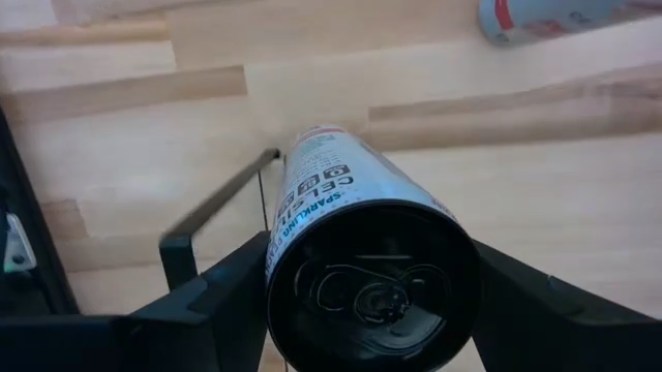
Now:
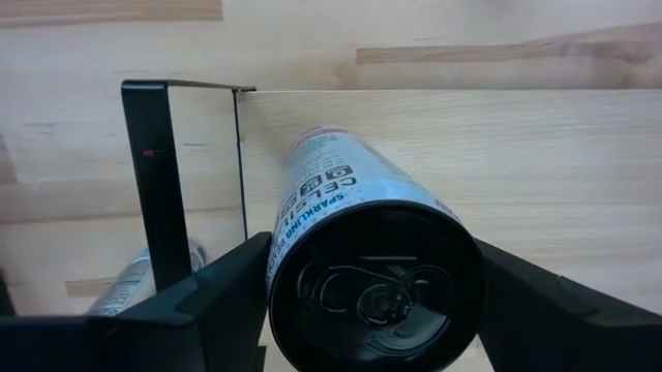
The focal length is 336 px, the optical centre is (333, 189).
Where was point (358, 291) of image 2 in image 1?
moved
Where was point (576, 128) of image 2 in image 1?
[591, 177]
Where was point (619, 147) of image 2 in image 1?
[640, 192]
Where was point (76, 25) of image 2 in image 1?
[129, 108]
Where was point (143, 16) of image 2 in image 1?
[181, 95]
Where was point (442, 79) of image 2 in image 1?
[454, 129]
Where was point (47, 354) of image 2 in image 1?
on the gripper
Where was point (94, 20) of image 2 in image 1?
[143, 102]
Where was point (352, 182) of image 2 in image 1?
moved
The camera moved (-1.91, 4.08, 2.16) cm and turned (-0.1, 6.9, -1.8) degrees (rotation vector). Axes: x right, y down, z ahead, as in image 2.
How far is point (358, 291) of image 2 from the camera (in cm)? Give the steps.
In image 1: it moved, so can't triangulate
Estimated depth ≈ 8.6 cm
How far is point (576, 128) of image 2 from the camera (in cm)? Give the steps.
In image 1: (591, 177)
Lens distortion: small
Corrected for the turn = (591, 177) rotated by (0.1, -6.9, 1.8) degrees = (532, 184)
Parallax in y = 184 - 128 = 56 px
Pixels from centre = 184 - 189 = -5 px
Depth = (focal length · move down - pixels from centre · move ahead) / parallax = (336 · 4.08 - (-5) · 2.16) / 56 = (1370.88 - (-10.8)) / 56 = 1381.68 / 56 = 24.7 cm
